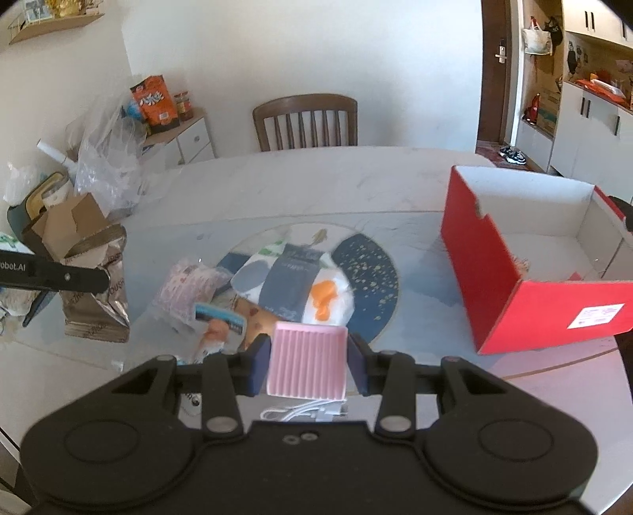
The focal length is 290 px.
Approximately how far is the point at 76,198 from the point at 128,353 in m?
0.361

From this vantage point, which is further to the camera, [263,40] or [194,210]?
[263,40]

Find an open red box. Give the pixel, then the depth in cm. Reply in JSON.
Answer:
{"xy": [486, 277], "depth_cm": 24.6}

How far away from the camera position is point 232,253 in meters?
0.420

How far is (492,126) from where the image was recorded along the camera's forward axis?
2428 millimetres

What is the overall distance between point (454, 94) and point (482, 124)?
1960 millimetres

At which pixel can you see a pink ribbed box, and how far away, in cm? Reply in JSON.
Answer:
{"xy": [306, 359], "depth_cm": 13.9}

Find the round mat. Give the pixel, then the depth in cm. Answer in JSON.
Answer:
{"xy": [372, 273], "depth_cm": 36.1}

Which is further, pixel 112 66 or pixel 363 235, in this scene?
pixel 112 66

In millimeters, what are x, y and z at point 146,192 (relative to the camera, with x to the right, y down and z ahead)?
(-390, -185, 601)

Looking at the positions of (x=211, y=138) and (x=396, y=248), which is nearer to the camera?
(x=396, y=248)

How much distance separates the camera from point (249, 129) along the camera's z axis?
125.7 centimetres

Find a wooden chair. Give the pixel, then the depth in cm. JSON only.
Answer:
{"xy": [306, 103], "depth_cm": 111.8}

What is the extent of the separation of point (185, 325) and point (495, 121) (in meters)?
3.373

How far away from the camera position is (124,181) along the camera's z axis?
52.2 centimetres

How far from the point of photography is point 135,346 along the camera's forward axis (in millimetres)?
309

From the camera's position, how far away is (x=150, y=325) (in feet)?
1.096

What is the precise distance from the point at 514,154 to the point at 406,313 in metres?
2.915

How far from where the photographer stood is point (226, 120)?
122.4 centimetres

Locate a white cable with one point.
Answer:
(308,414)

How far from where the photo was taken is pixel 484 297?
0.827ft

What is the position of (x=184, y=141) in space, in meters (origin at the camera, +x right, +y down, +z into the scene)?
(-0.514, -0.527, 1.037)
